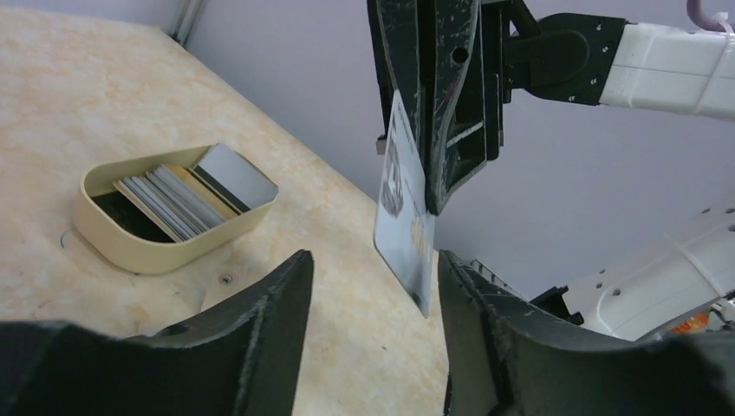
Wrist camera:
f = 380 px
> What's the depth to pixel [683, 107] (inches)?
10.4 inches, roughly.
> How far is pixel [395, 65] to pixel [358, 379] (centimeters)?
It's about 29.1 centimeters.
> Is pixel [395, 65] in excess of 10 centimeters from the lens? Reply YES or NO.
YES
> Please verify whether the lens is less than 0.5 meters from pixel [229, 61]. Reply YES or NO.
NO
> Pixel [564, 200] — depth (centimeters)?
I'd say 65.1 centimeters.
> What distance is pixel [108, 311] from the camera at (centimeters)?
Depth: 26.8 centimeters.
